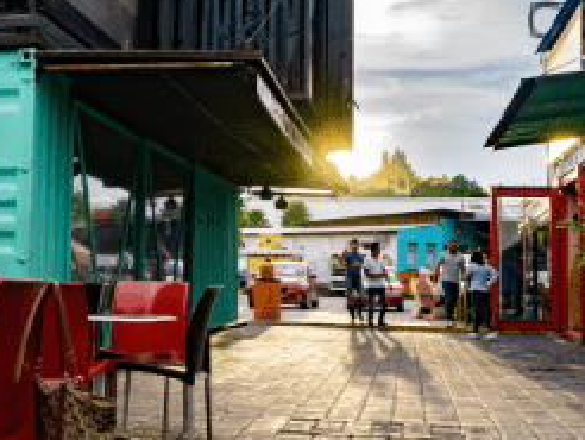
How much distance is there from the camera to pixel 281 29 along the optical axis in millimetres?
13193

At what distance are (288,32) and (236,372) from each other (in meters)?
4.90

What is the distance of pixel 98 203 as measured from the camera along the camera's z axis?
10922 millimetres

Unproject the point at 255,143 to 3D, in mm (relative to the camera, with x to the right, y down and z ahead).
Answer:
(-537, -1079, 13592)

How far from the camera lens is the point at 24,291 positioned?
3.31 metres

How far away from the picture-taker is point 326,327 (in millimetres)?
19389

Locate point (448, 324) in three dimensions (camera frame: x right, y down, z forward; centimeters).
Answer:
(314, 213, 2038)

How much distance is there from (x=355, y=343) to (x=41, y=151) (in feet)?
26.3

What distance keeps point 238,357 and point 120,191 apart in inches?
106

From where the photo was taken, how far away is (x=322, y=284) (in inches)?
1643

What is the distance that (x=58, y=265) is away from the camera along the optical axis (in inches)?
362

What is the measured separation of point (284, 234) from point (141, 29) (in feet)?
111

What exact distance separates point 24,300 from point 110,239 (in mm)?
8263

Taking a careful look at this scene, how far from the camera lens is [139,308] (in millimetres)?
6388

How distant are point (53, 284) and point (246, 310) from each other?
79.7ft

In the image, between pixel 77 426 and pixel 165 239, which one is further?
pixel 165 239

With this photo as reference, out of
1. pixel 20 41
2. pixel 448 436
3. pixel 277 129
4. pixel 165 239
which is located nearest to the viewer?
pixel 448 436

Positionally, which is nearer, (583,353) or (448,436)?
(448,436)

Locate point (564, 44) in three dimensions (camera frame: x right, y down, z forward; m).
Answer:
(5.55, -3.65, 20.46)

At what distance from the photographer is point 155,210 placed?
1377 cm

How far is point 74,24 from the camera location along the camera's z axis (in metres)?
9.77

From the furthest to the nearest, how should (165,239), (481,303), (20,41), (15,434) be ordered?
(481,303)
(165,239)
(20,41)
(15,434)

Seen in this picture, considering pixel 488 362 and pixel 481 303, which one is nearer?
pixel 488 362
